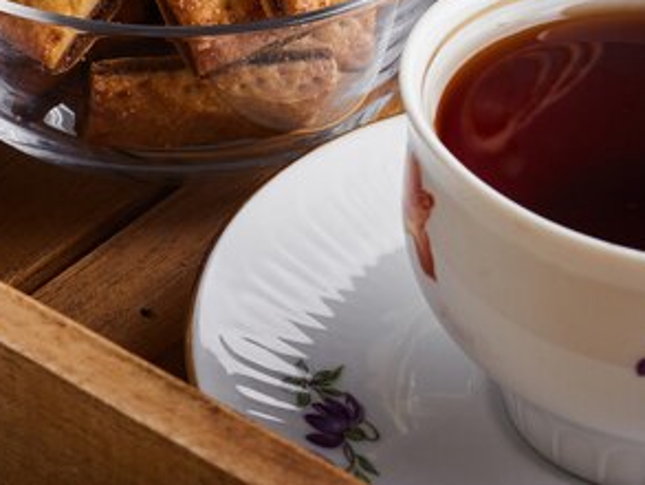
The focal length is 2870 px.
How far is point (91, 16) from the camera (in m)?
0.645
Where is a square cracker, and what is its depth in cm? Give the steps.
Pixel: (203, 100)
Edges: (84, 109), (333, 89)
Apparent size = sqrt((333 - 84)^2 + (109 - 89)^2) = 250 px
Real size ≈ 5.6 cm
Depth = focal length * real size / apparent size = 2870 * 5.6 / 250 = 64.3 cm
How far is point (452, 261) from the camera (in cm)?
55.4
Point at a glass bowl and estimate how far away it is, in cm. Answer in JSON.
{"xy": [152, 60], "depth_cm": 64.0}
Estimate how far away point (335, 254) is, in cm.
62.1
